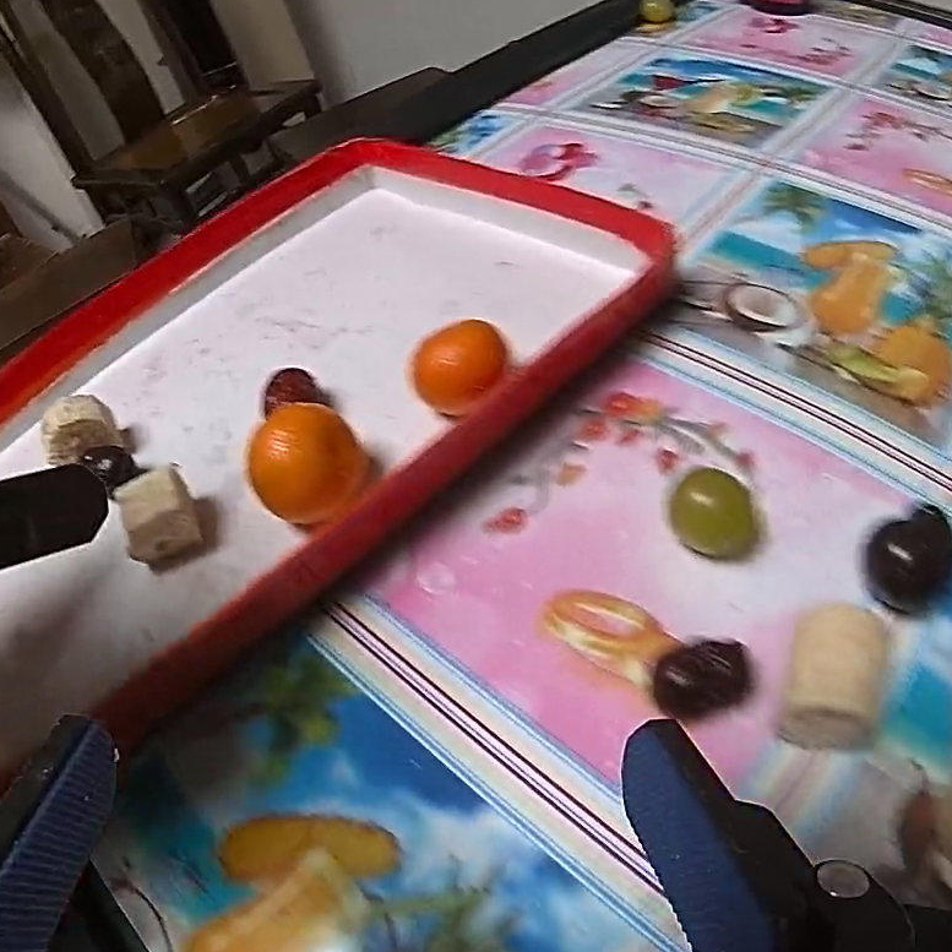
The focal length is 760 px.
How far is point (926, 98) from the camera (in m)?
0.32
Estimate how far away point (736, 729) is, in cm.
16.6
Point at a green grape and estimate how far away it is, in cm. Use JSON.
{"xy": [714, 517], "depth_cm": 18.8}
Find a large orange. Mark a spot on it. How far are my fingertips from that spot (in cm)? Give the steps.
Where the fingertips would meet: at (370, 731), depth ≈ 12.9 cm
Large orange: at (306, 462), depth ≈ 22.1 cm
Ahead = object depth - fingertip depth = 22.1 - 12.9 = 9.2 cm
Right of the fingertips ≈ -1.8 cm
Down from the fingertips ≈ -5.4 cm
Straight-line distance = sqrt(ahead^2 + right^2 + down^2) = sqrt(9.2^2 + (-1.8)^2 + (-5.4)^2) = 10.8 cm
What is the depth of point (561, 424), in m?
0.24
